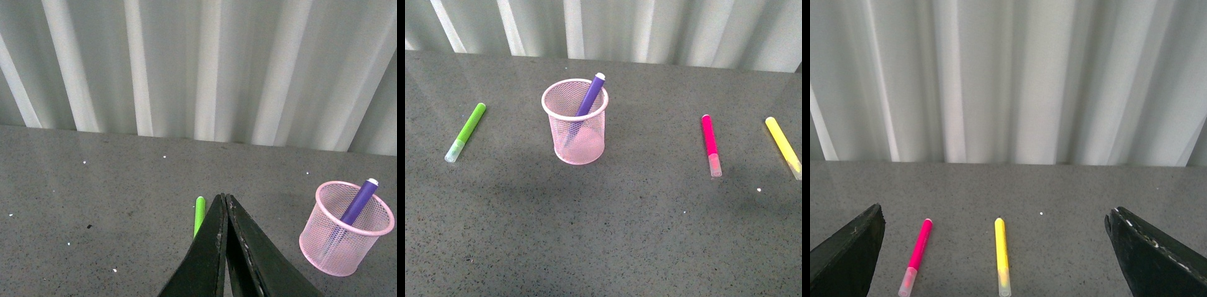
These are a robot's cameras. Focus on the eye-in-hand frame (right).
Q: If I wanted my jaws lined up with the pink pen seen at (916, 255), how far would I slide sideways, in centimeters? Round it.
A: 9 centimeters left
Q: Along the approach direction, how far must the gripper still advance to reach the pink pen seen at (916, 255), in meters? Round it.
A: 0.20 meters
